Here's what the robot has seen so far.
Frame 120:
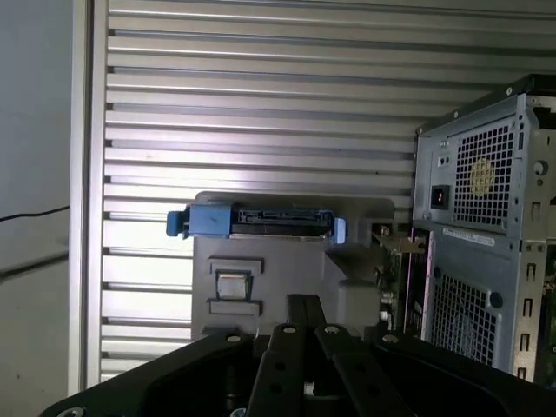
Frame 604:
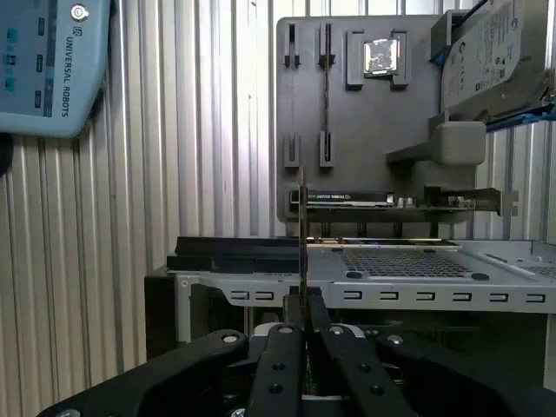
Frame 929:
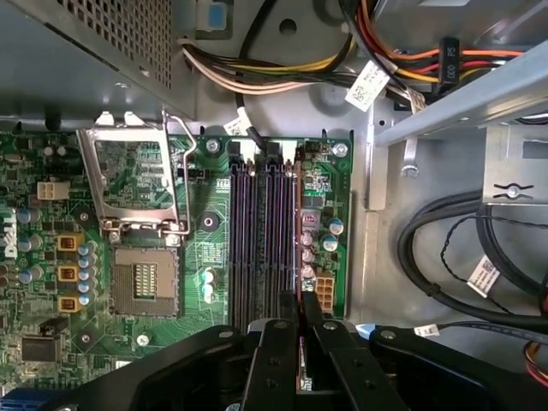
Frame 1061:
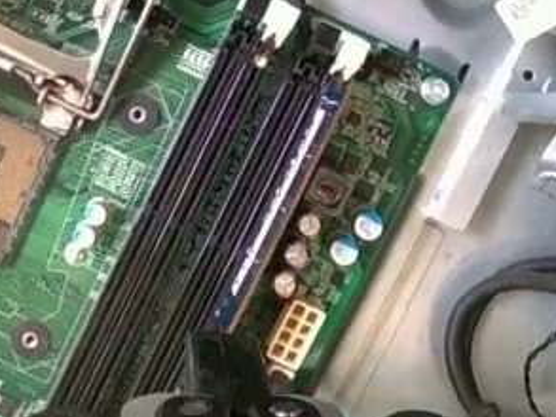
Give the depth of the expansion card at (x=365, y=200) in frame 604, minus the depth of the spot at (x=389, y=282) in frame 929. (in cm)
8.4 centimetres
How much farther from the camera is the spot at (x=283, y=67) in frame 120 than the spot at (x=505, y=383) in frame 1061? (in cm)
11.9 centimetres
